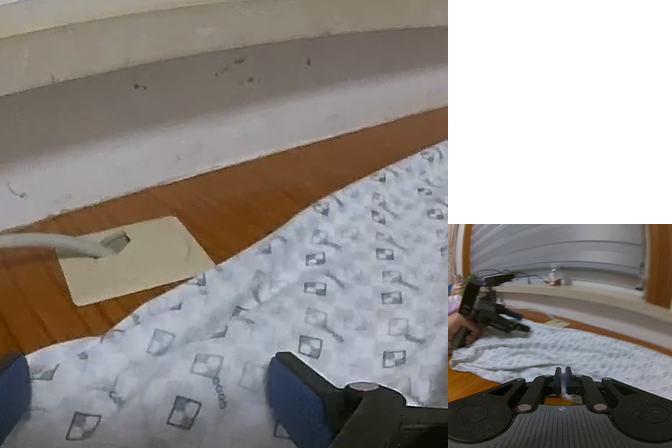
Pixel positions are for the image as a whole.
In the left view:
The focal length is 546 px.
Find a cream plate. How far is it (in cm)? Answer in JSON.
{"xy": [139, 259], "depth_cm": 26.1}
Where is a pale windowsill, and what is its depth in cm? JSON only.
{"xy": [65, 43], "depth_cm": 22.4}
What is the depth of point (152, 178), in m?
0.325
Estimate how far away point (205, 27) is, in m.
0.253
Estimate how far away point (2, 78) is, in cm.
21.6
